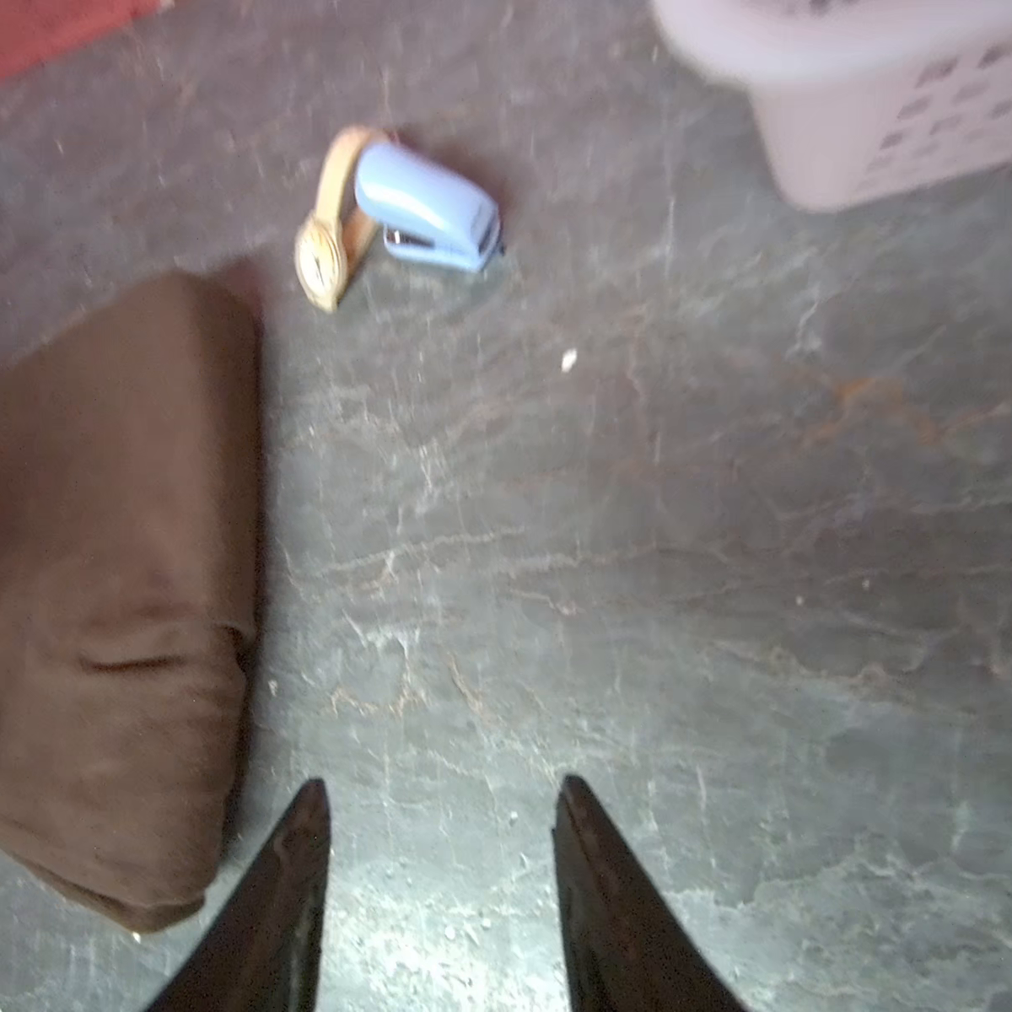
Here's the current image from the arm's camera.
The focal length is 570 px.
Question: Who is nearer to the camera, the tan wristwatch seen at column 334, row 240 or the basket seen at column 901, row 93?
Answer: basket

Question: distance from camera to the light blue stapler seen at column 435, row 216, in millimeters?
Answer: 230

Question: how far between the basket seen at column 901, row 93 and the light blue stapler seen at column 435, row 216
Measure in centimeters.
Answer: 14.7

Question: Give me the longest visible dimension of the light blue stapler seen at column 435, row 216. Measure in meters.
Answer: 0.066

